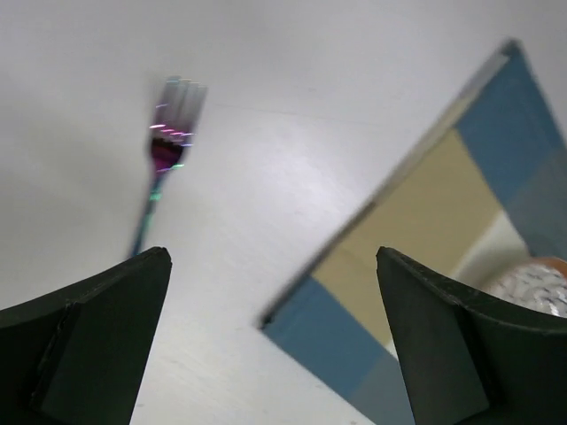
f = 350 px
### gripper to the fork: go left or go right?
Easy: left.

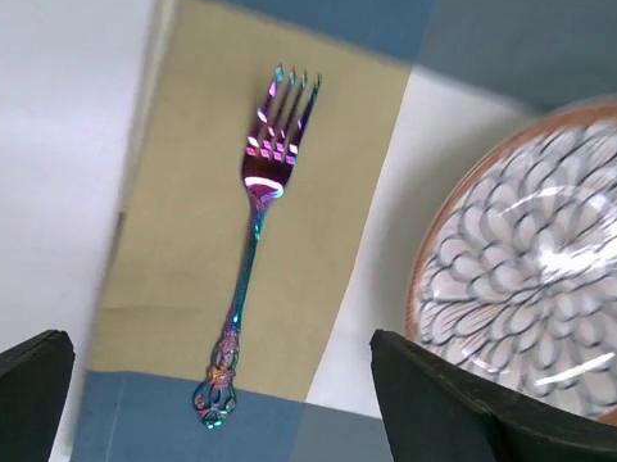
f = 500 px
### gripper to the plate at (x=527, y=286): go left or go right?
Easy: right.

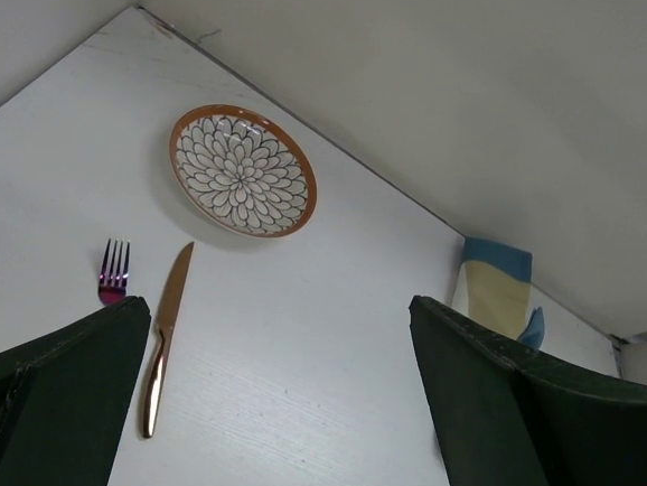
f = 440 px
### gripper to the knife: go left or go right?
Easy: left.

